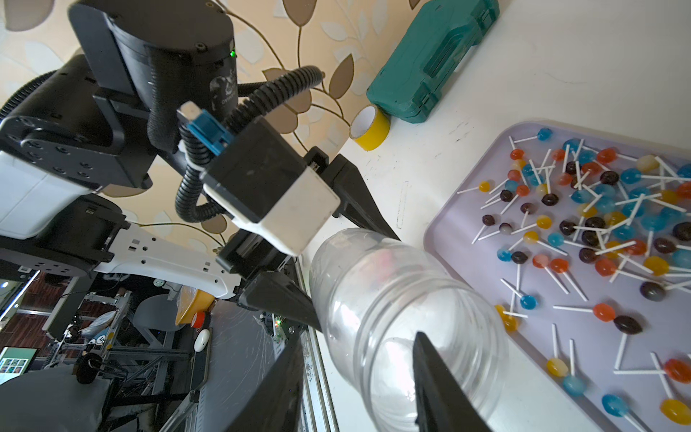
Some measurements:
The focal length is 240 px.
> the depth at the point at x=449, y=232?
~0.355 m
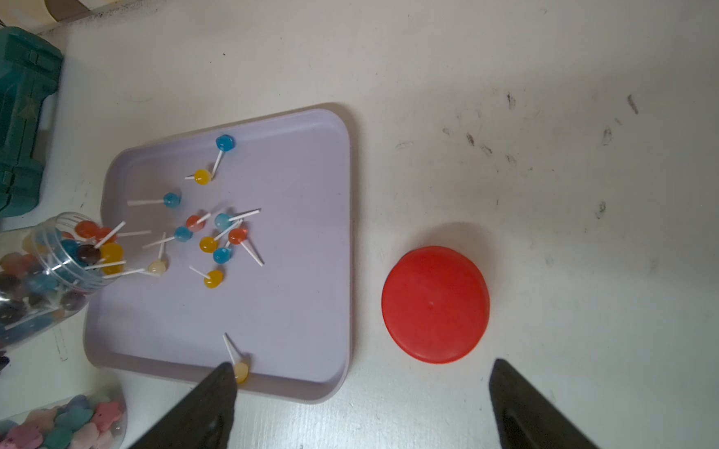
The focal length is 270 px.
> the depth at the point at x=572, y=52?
~0.195 m
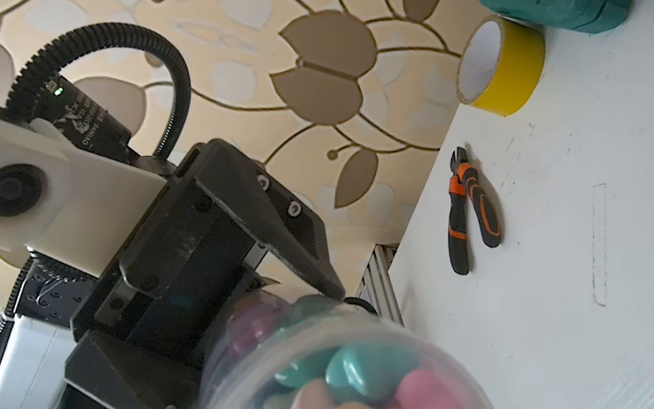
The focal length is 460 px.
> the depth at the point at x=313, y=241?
~0.196 m
